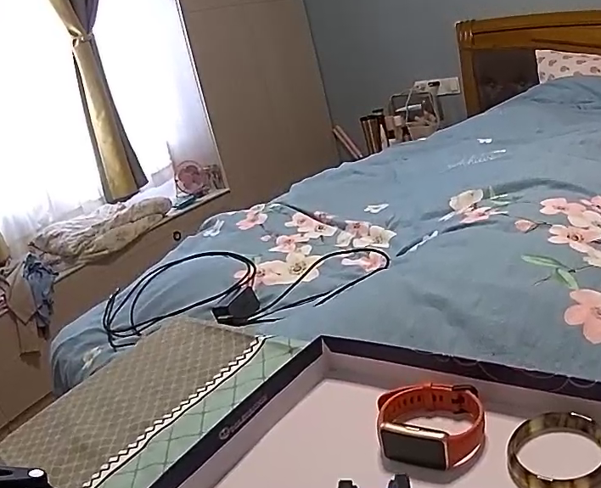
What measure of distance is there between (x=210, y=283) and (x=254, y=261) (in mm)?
97

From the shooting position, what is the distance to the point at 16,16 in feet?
6.994

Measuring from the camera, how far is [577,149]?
101.8 centimetres

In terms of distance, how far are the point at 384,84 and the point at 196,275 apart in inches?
82.61

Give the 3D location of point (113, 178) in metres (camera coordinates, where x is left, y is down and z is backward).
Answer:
(0.944, -0.364, -2.528)

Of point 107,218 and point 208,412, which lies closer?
point 208,412

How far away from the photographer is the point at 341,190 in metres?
1.293

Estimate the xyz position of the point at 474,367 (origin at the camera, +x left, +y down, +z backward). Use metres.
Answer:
(-0.109, 0.076, -0.309)

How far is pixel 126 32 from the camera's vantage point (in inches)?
98.72

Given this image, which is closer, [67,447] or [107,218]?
[67,447]

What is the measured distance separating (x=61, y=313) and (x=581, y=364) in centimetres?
206.6

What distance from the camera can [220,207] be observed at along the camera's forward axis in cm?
260.2

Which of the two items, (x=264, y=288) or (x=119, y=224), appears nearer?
(x=264, y=288)

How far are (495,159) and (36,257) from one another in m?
1.888

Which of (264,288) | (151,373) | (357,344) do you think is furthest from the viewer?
(264,288)

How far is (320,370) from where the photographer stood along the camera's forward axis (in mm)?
386

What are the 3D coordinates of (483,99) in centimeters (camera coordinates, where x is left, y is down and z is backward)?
(-80.6, -69.8, -224.8)

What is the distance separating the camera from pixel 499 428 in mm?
284

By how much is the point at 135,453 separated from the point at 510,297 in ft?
1.316

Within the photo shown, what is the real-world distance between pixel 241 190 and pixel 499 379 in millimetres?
2444

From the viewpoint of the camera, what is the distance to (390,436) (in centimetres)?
27.7

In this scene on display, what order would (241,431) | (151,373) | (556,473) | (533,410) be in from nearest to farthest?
(556,473) < (533,410) < (241,431) < (151,373)

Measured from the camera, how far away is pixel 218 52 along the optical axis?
2510 millimetres
